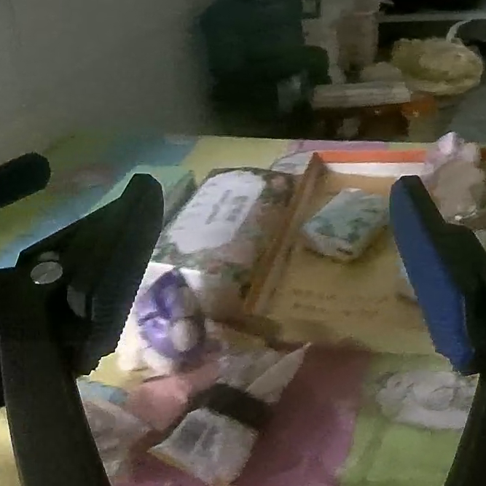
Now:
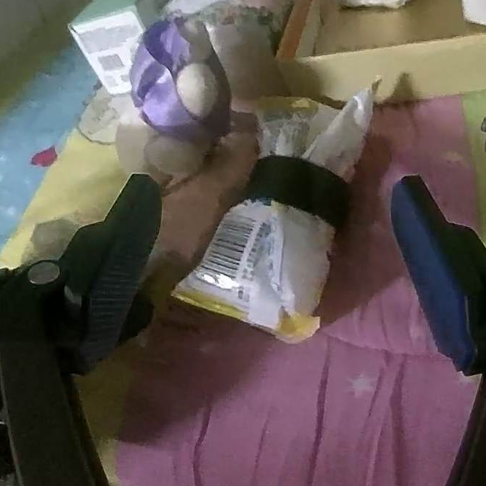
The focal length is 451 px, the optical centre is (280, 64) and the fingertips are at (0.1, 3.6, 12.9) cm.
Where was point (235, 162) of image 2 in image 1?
[202, 373]
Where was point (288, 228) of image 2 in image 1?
[228, 432]
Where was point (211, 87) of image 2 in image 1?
[192, 337]
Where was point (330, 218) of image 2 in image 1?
[257, 427]
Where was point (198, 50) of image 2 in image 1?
[187, 309]
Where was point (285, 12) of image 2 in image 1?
[257, 262]
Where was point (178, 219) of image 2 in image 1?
[157, 405]
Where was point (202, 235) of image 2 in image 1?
[172, 419]
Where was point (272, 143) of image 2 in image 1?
[228, 374]
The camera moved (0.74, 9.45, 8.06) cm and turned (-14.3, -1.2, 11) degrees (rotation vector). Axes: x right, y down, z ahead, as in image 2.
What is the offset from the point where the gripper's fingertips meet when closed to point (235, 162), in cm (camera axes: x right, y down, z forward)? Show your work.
In image 1: (202, 373)
Lens distortion: too large to triangulate
Estimated depth ≈ 19.4 cm
Right of the camera = (x - centre x) · depth / focal length = (235 - 280) · 19.4 / 451 = -1.9 cm
Down from the camera = (y - centre y) · depth / focal length = (162 - 64) · 19.4 / 451 = 4.2 cm
From the fingertips = (right, down, depth) - fingertips = (-1.9, 4.2, 19.4) - (0.1, 3.6, 12.9) = (-2.0, 0.6, 6.5) cm
Between the fingers? no
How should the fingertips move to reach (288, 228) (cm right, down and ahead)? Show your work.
In image 1: (228, 432)
Lens distortion: too large to triangulate
Estimated depth ≈ 14.4 cm
Right of the camera ≈ 0.3 cm
Down from the camera ≈ 5.5 cm
From the fingertips = (right, down, depth) - fingertips = (0.3, 5.5, 14.4) - (0.1, 3.6, 12.9) = (0.2, 1.9, 1.5) cm
Between the fingers? no
